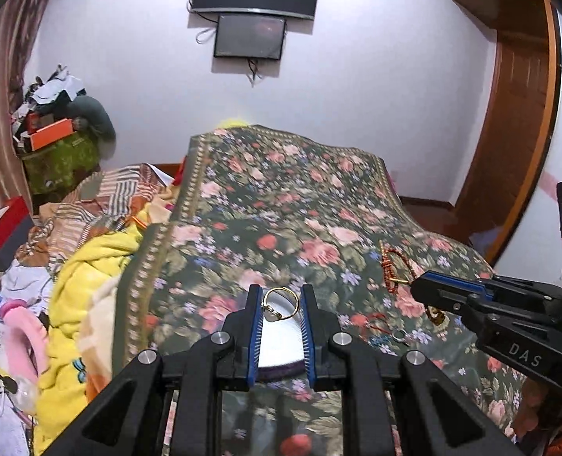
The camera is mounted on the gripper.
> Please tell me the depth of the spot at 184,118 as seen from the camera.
Approximately 133.2 cm.
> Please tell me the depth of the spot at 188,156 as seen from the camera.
Approximately 65.4 cm.
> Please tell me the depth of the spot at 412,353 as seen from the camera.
Approximately 6.3 cm.
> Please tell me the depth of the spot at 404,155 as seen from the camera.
Approximately 168.7 cm.
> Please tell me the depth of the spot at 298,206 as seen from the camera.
Approximately 50.6 cm.
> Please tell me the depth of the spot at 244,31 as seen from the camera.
Approximately 101.6 cm.
